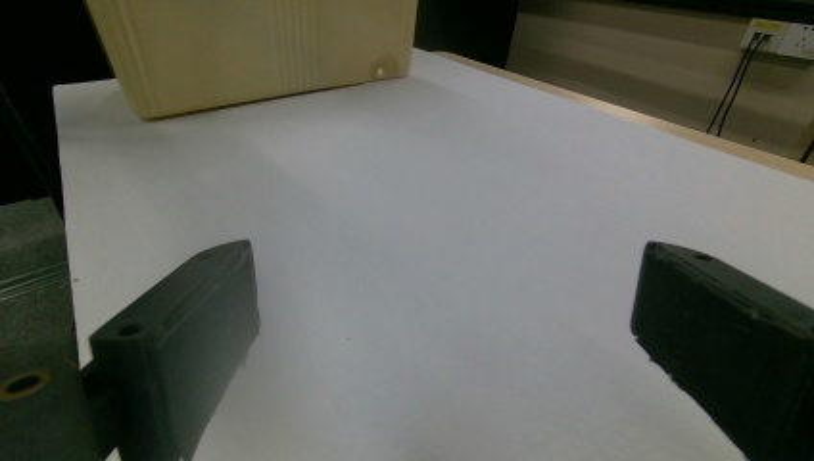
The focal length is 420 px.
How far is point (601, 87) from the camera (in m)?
1.489
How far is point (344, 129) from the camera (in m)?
0.403
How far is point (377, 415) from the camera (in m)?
0.167
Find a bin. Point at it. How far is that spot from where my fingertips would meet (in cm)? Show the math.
Where the fingertips would meet: pixel (439, 254), depth ≈ 11.2 cm
Bin: pixel (260, 48), depth ≈ 42.6 cm
Forward = object depth − fingertip depth = 42.6 − 11.2 = 31.4 cm
Right of the fingertips ≈ -15.9 cm
Down from the fingertips ≈ -19.2 cm
Straight-line distance = √(forward² + right² + down²) = √(31.4² + (-15.9)² + (-19.2)²) = 40.1 cm
